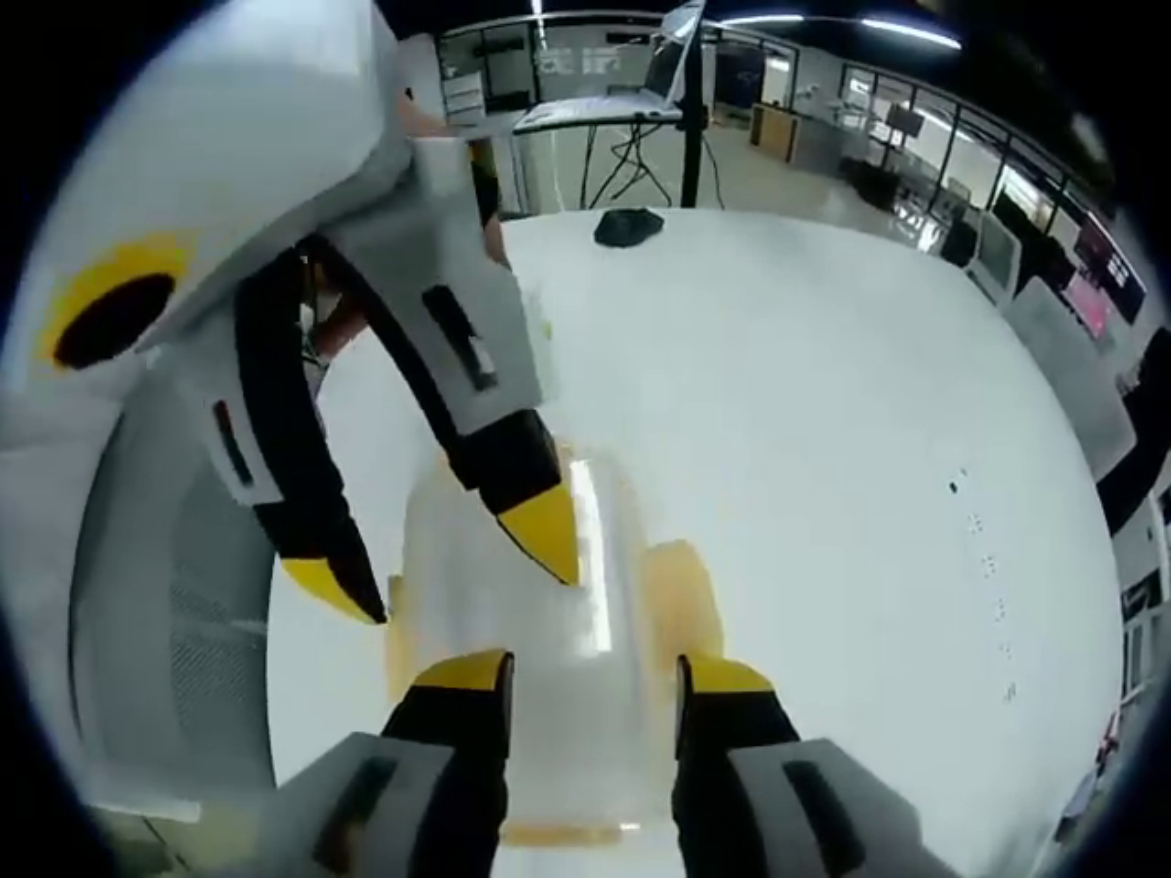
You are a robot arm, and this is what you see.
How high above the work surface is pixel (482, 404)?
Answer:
0.161 m
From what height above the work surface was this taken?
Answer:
0.228 m
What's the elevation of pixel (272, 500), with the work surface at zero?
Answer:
0.151 m
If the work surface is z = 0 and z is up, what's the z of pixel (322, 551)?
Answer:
0.130 m
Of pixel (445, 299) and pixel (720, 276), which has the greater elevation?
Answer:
Pixel (445, 299)
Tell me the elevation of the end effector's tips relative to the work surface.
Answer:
0.089 m
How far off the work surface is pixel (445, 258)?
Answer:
0.193 m
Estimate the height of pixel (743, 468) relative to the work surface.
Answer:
0.000 m
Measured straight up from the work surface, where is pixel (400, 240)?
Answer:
0.199 m
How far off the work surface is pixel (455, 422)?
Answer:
0.159 m
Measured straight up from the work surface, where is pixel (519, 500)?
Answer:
0.135 m
